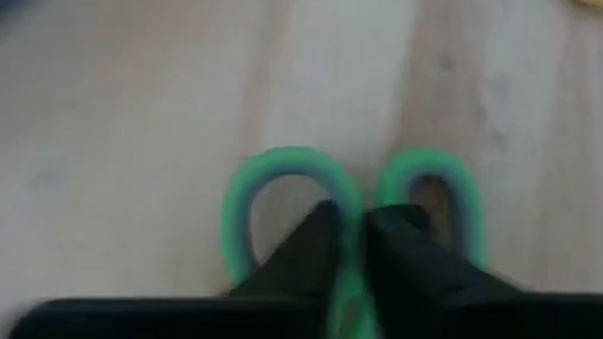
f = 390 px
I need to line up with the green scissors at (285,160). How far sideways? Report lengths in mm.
17 millimetres left
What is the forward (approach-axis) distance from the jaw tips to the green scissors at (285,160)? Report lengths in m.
about 0.012 metres
